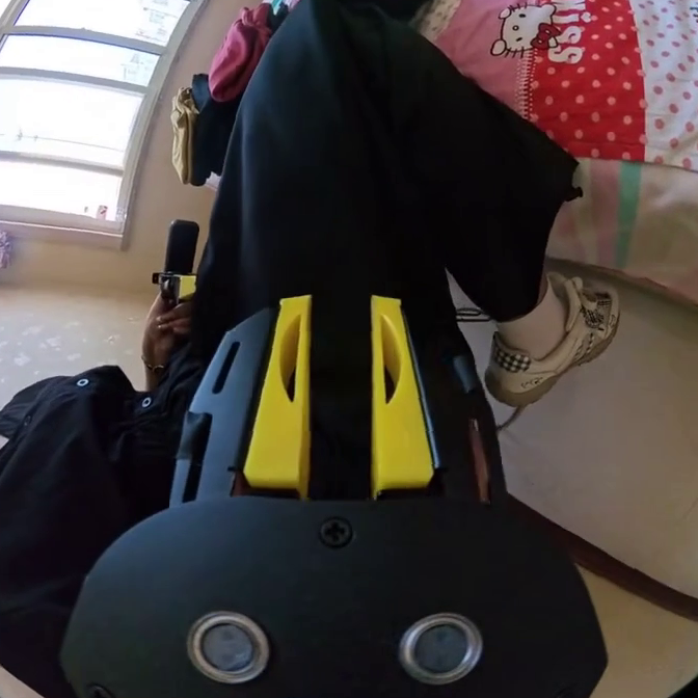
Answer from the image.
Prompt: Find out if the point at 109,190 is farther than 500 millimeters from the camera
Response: yes

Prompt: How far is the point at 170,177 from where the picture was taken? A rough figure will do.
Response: 113 centimeters

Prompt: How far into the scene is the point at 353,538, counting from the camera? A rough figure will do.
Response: 5 centimeters

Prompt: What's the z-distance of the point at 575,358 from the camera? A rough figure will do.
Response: 33 centimeters

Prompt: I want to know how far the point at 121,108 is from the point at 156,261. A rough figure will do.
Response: 90 centimeters

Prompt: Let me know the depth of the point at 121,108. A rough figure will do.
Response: 89 centimeters

